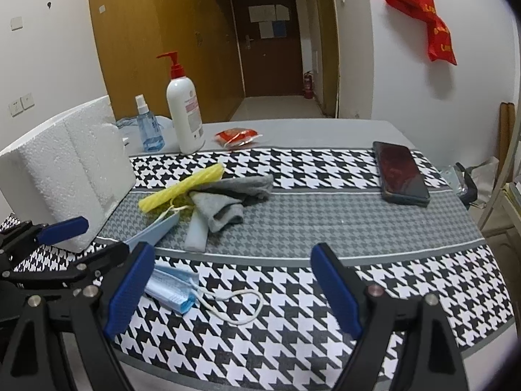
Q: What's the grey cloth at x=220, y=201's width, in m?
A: About 0.046 m.
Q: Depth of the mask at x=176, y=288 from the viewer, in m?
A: About 0.171 m.
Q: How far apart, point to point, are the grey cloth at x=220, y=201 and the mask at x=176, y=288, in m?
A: About 0.106 m.
